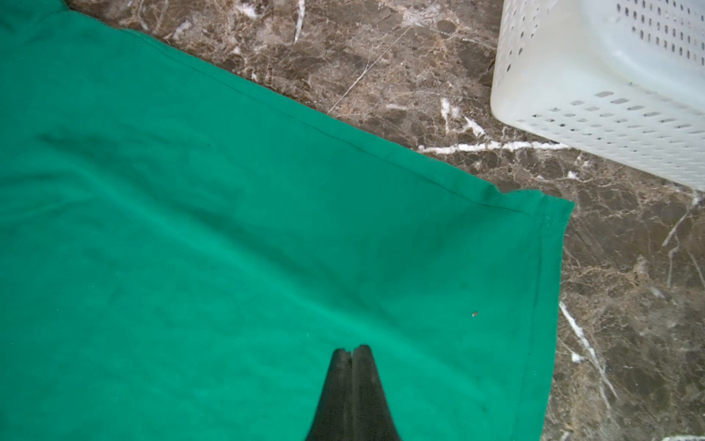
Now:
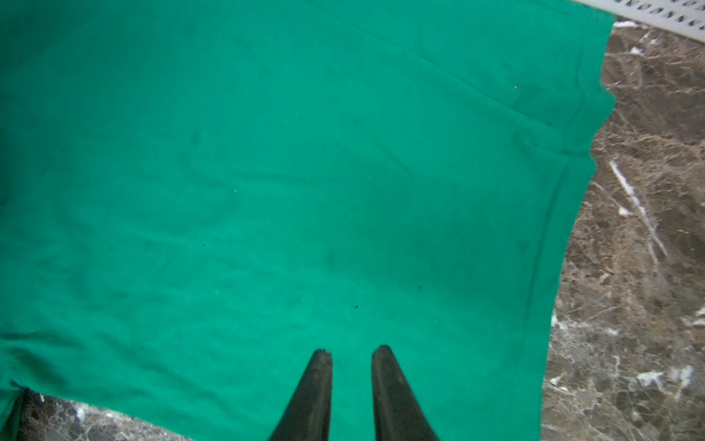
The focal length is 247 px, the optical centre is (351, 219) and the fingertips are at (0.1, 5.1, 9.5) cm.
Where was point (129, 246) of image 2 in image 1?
out of view
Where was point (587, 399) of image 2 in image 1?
out of view
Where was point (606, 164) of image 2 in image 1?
[557, 307]
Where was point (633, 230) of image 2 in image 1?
[586, 376]
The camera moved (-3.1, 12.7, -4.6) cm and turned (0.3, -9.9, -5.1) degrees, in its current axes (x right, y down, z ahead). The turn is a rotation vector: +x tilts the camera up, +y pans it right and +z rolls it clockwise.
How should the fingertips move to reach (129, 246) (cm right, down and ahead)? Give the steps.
Same point in image 1: out of view, so can't triangulate
Depth ≈ 20.0 cm
Right of the camera = (x - centre x) * depth / focal length = (129 - 351) * 20.0 / 247 = -18.0 cm
Down from the camera = (y - centre y) * depth / focal length = (246 - 219) * 20.0 / 247 = 2.2 cm
Offset = (right, down, depth) - fingertips = (-18.0, 2.2, 20.0) - (0.1, 5.1, 9.5) = (-18.1, -2.9, 10.5) cm
Between the fingers? no
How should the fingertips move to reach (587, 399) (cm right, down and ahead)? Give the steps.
Same point in image 1: out of view, so can't triangulate
Depth ≈ 19.4 cm
Right of the camera ≈ 18.6 cm
Down from the camera ≈ 13.2 cm
Offset = (right, down, depth) - fingertips = (18.6, 13.2, 19.4) - (0.1, 5.1, 9.5) = (18.5, 8.1, 9.9) cm
Between the fingers? no
